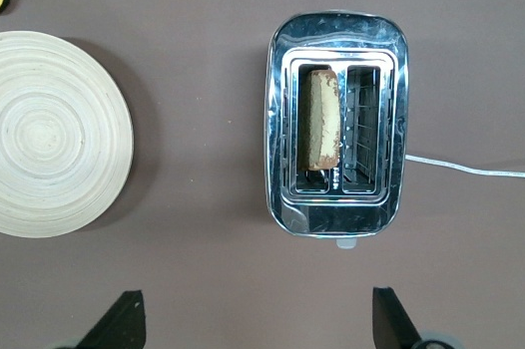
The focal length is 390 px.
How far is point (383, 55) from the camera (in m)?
0.41
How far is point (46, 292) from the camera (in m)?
0.63
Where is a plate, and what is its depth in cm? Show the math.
Pixel: (48, 139)
Opposite edges: (47, 35), (47, 236)
Size in the image = 236 - 35 = 201 px
Physical size ≈ 29.7 cm
Depth = focal length · physical size / size in the image = 390 · 29.7 / 201 = 57.6 cm
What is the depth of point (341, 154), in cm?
42.6
